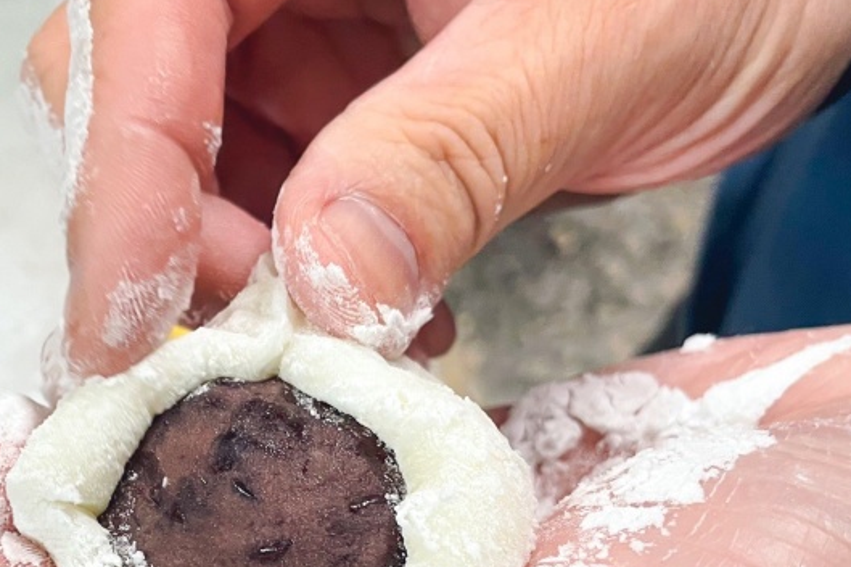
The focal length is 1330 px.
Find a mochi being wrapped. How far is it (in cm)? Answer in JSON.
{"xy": [272, 519], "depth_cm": 15.6}
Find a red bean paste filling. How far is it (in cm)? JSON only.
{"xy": [256, 504], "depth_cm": 15.7}
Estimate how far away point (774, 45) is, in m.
0.187
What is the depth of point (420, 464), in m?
0.161
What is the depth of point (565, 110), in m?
0.171
